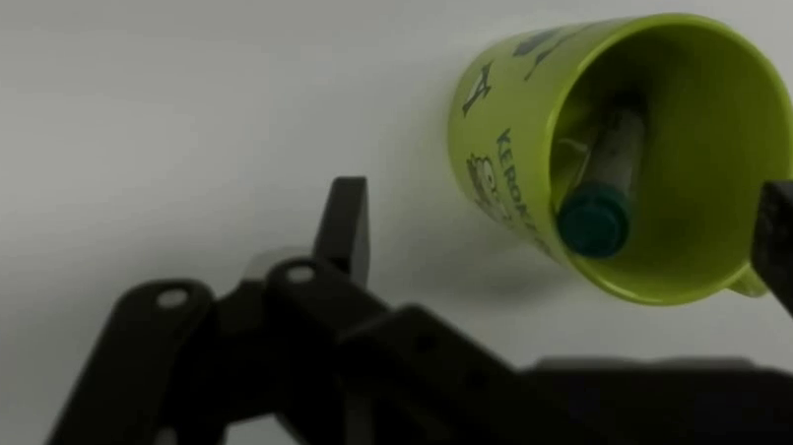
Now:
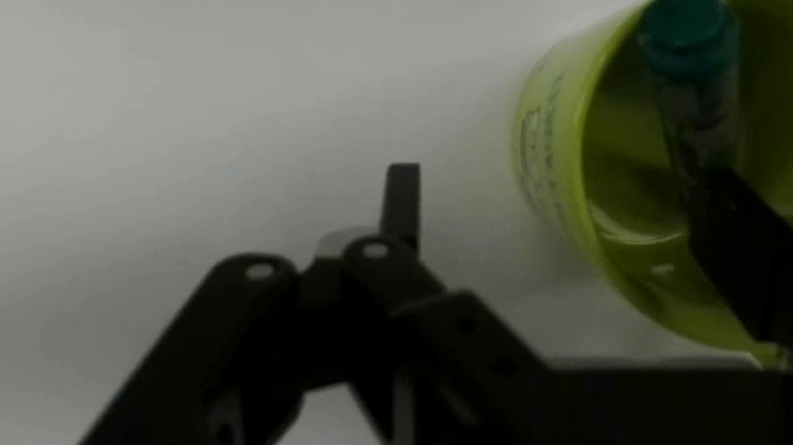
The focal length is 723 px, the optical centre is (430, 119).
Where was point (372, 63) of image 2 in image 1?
[277, 95]
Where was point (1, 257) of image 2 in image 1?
out of view
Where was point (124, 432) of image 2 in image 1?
on the gripper
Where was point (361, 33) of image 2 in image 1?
[265, 68]
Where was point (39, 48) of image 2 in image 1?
out of view
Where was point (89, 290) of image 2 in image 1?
out of view
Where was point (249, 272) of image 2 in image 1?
on the gripper
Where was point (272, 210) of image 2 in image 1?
[183, 233]
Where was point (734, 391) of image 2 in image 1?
on the gripper
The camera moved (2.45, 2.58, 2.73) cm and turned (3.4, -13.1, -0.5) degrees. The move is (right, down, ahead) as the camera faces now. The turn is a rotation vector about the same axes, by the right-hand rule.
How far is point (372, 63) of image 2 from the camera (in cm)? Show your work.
Same point in image 1: (277, 95)
Lens distortion: small
With the camera's turn undone = (277, 95) rotated by (-3.4, 13.1, 0.5) degrees = (445, 138)
Shift in y = 138 − 63 = 75 px
Pixels from centre = 138 − 119 = 19 px
Depth = (focal length × move down − pixels from centre × move ahead) / shift = (723 × 2.58 − 19 × 2.73) / 75 = (1865.34 − 51.87) / 75 = 1813.47 / 75 = 24.2 cm
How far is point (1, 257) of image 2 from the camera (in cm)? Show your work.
Same point in image 1: out of view, so can't triangulate
Depth ≈ 24.1 cm
